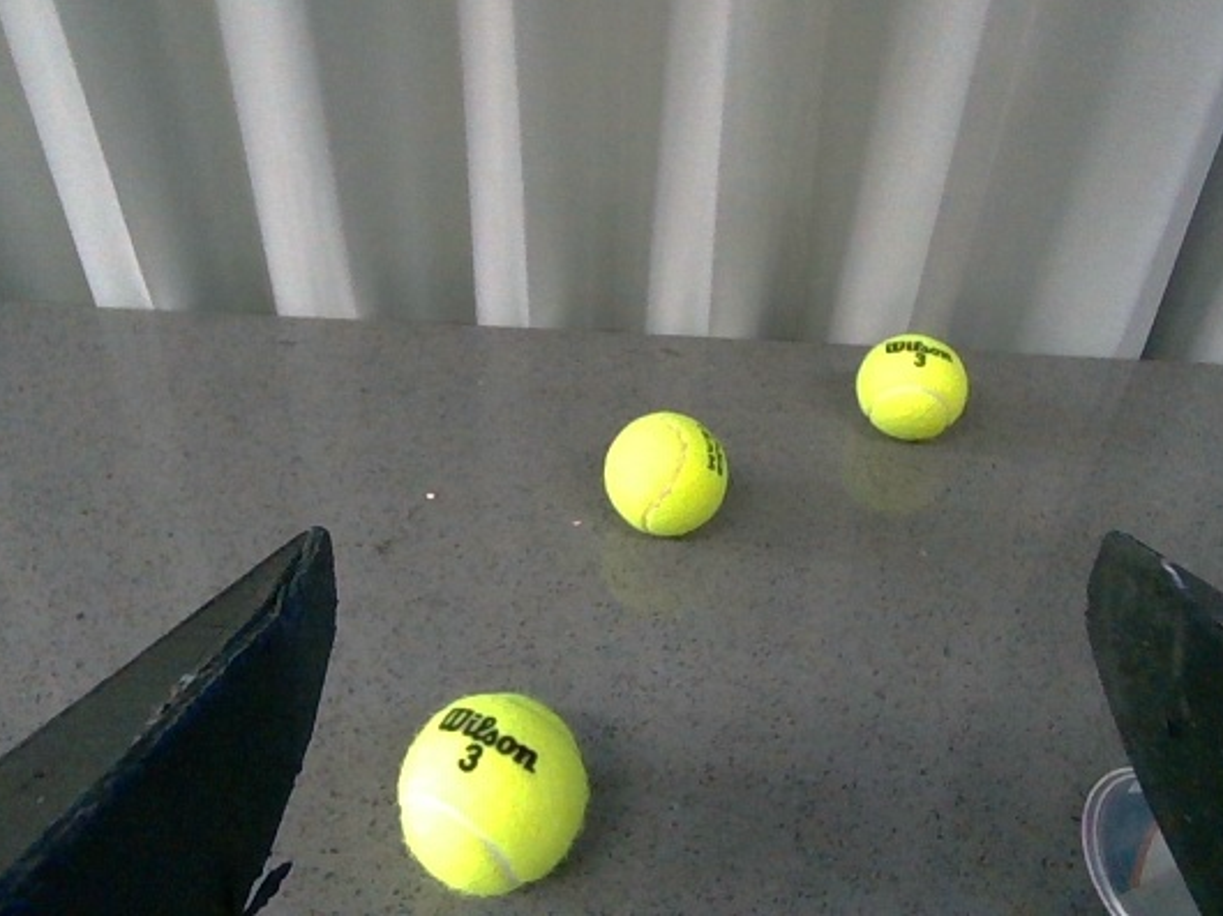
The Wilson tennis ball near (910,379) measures 6.8 cm across.
